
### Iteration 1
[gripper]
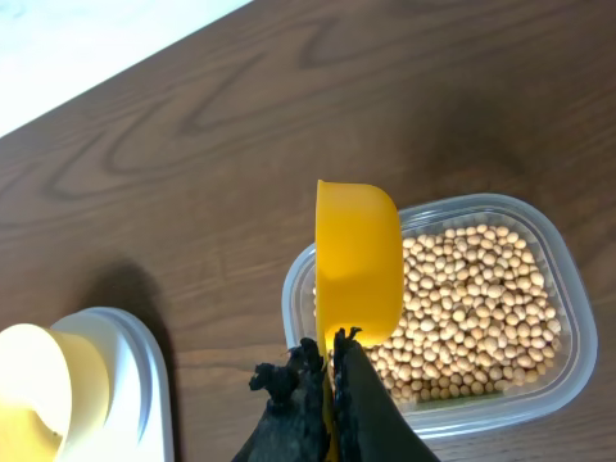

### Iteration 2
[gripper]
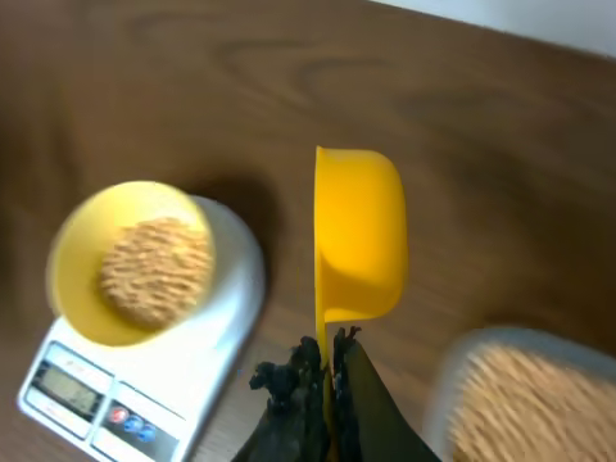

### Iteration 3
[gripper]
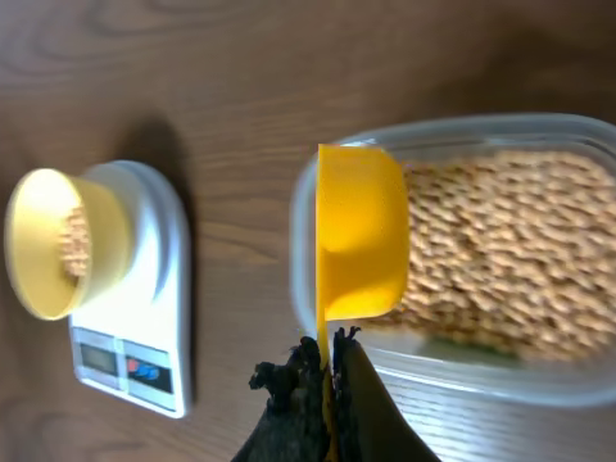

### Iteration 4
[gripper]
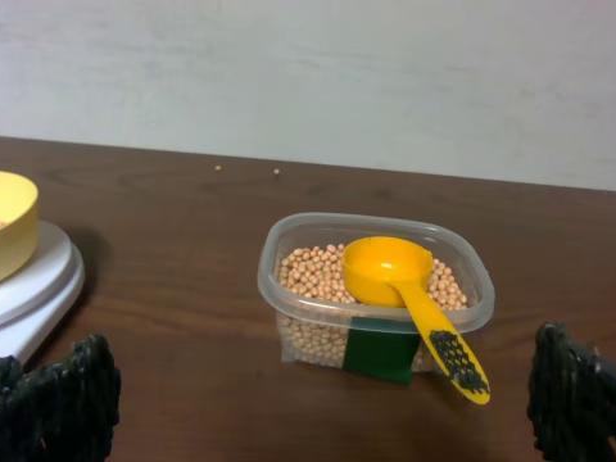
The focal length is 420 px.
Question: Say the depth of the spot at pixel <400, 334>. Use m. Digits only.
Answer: 0.26

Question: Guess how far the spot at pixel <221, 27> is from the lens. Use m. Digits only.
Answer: 0.52

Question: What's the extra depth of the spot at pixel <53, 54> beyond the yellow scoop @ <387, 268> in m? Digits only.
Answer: 0.23

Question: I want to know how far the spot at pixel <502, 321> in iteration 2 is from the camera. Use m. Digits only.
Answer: 0.32

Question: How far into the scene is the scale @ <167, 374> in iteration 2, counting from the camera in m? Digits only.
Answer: 0.33

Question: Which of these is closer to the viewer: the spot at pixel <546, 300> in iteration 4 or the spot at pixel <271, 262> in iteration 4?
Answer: spot at pixel <271, 262> in iteration 4

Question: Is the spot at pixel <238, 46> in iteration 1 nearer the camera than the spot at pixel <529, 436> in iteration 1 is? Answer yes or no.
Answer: No

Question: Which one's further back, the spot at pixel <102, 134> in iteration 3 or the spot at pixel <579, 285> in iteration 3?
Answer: spot at pixel <102, 134> in iteration 3

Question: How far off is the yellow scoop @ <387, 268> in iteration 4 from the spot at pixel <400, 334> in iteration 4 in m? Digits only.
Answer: 0.06

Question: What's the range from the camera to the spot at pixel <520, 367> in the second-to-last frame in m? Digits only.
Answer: 0.18

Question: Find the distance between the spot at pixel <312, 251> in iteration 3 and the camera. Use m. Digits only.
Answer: 0.23

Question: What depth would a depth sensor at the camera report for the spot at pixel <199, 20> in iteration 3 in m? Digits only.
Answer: 0.35

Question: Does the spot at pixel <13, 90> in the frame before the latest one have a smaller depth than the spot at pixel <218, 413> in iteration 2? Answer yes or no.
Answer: No

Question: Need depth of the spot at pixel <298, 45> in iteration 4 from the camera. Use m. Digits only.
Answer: 0.54

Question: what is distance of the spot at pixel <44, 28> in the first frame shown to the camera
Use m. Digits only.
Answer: 0.40

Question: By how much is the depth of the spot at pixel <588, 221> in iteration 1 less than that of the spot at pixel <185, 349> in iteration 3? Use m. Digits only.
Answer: 0.09

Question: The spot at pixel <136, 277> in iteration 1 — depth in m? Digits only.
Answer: 0.40

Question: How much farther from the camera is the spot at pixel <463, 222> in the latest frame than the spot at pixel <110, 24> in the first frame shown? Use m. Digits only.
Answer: 0.10

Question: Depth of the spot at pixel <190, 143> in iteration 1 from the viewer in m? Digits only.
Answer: 0.41

